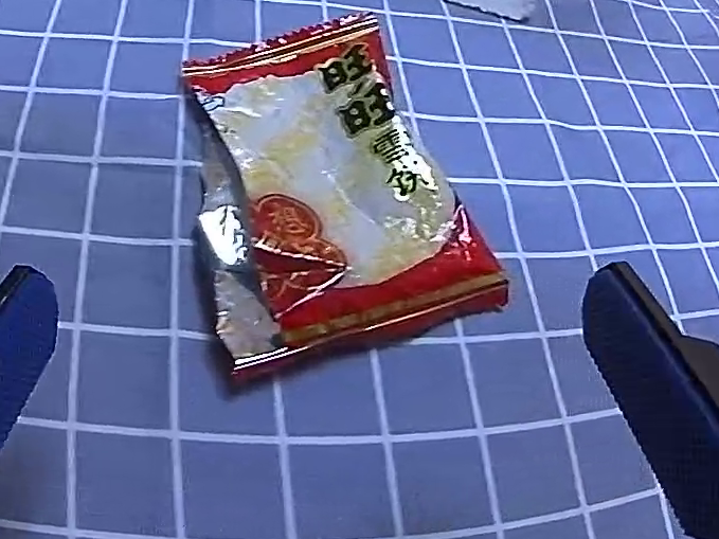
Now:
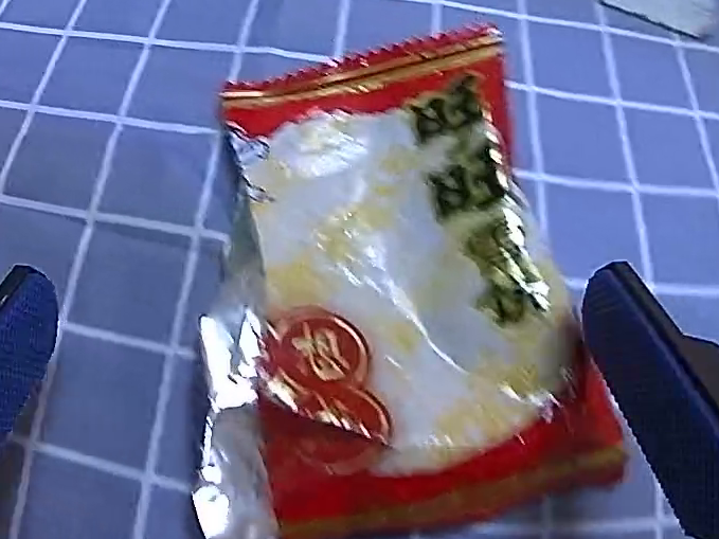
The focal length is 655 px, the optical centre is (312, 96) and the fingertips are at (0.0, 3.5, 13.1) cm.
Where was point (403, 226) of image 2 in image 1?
[325, 143]
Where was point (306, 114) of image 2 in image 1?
[247, 78]
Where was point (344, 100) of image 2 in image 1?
[272, 67]
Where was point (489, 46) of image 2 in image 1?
[370, 25]
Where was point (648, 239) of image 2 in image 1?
[495, 151]
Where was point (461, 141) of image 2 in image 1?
[358, 85]
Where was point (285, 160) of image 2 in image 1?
[237, 107]
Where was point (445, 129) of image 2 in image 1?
[345, 80]
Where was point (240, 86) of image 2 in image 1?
[194, 63]
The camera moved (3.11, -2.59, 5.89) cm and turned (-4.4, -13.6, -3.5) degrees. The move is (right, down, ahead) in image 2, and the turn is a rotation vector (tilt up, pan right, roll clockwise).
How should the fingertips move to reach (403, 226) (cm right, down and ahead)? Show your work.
In image 1: (325, 143)
Lens distortion: small
Without the rotation = (325, 143) rotated by (4.4, 13.6, 3.5) degrees = (483, 99)
Disparity in y = 99 − 226 = -127 px
Pixels from centre = 99 − 96 = 3 px
Depth = (focal length × move down − pixels from centre × move ahead) / disparity = (655 × (-2.59) − 3 × 5.89) / (-127) = (-1696.45 − 17.67) / (-127) = -1714.12 / (-127) = 13.5 cm
Right of the camera = (x − centre x) × depth / focal length = (403 − 312) × 13.5 / 655 = 1.9 cm
Down from the camera = (y − centre y) × depth / focal length = (226 − 96) × 13.5 / 655 = 2.7 cm
From the fingertips = (right, down, depth) − fingertips = (1.9, 2.7, 13.5) − (0.0, 3.5, 13.1) = (1.9, -0.8, 0.4) cm
Is that point where the fingertips would close? maybe
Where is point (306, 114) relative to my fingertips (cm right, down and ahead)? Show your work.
In image 1: (247, 78)
Lens distortion: small
Without the rotation = (247, 78) rotated by (4.4, 13.6, 3.5) degrees = (406, 28)
Disparity in x = 406 − 306 = 100 px
Pixels from centre = 406 − 312 = 94 px
Depth = (focal length × move right − pixels from centre × move ahead) / disparity = (655 × 3.11 − 94 × 5.89) / 100 = (2037.05 − 553.66) / 100 = 1483.39 / 100 = 14.8 cm
Right of the camera = (x − centre x) × depth / focal length = (306 − 312) × 14.8 / 655 = -0.1 cm
Down from the camera = (y − centre y) × depth / focal length = (114 − 96) × 14.8 / 655 = 0.4 cm
From the fingertips = (right, down, depth) − fingertips = (-0.1, 0.4, 14.8) − (0.0, 3.5, 13.1) = (-0.1, -3.1, 1.7) cm
Is that point where the fingertips would close? no
